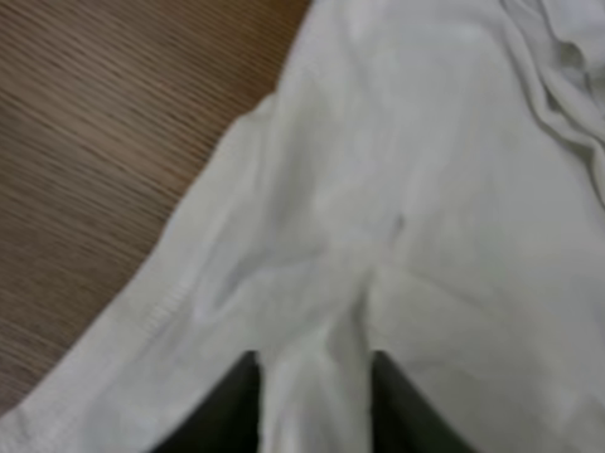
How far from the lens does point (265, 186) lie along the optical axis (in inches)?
6.06

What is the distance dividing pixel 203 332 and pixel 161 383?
2.2 cm

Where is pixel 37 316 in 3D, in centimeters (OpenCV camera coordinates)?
(-9.1, 3.1, 14.3)

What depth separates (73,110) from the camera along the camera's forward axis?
0.501 feet

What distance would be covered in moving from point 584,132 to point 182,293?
174 mm

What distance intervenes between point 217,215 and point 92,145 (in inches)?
2.05

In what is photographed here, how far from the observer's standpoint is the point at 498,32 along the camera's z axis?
0.554 feet

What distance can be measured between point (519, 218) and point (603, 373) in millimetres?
69

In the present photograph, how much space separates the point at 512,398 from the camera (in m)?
0.148

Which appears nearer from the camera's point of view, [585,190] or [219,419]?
[219,419]

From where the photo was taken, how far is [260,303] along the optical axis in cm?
14.6

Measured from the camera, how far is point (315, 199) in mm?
154

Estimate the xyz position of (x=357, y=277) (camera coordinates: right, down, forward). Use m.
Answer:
(0.020, 0.019, 0.150)

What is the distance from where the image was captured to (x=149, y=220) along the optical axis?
15.0 cm

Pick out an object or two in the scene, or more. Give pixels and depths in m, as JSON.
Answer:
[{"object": "white fabric", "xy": [316, 376], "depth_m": 0.145}]

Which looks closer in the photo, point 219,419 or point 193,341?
point 219,419

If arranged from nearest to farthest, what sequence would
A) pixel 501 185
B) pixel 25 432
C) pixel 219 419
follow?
pixel 219 419 → pixel 25 432 → pixel 501 185

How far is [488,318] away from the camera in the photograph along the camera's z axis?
5.94 inches
